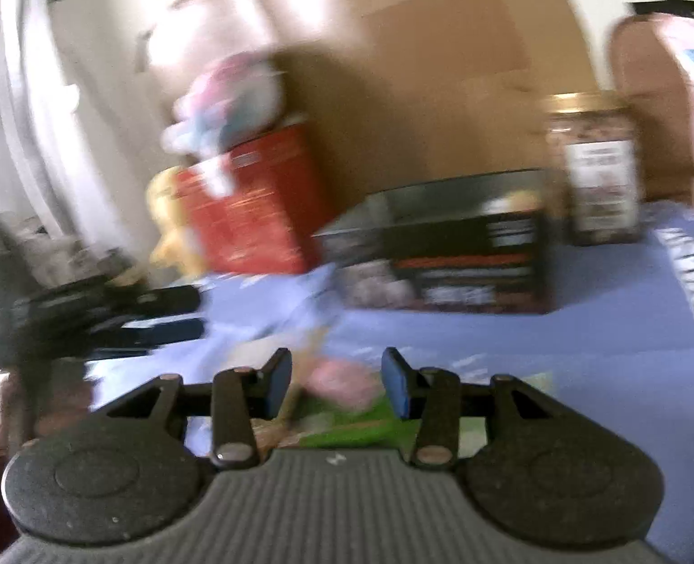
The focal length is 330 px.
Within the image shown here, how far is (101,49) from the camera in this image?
20.62 inches

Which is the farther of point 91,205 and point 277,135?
point 91,205

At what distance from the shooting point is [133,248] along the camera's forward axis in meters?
0.676

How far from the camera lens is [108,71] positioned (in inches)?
21.87

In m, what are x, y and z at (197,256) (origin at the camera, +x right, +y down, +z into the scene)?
(-0.271, -0.045, 0.571)

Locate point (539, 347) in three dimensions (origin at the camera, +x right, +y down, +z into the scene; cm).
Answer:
(12.4, 4.3, 19.0)

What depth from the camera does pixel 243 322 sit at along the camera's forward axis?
370 millimetres

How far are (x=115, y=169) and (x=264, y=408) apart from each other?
798 mm

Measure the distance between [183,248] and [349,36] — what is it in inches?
17.71

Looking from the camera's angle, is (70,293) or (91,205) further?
(91,205)

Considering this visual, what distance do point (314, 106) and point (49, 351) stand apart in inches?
17.57

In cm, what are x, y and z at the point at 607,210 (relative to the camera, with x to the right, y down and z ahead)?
(25.4, -6.7, 25.0)

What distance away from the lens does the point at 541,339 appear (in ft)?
0.642

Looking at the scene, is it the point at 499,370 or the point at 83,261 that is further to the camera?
the point at 83,261

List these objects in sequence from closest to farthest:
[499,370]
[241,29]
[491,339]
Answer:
[499,370]
[491,339]
[241,29]

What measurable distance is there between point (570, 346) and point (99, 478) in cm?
23.1

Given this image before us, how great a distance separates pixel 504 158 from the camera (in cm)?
37.1

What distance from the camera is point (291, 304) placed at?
366 mm

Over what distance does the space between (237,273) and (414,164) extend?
318 mm

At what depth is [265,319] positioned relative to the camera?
0.355 m

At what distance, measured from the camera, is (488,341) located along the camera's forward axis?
0.708 ft

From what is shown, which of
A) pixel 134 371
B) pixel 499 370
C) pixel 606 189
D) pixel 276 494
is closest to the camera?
pixel 276 494

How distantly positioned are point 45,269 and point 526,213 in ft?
2.948
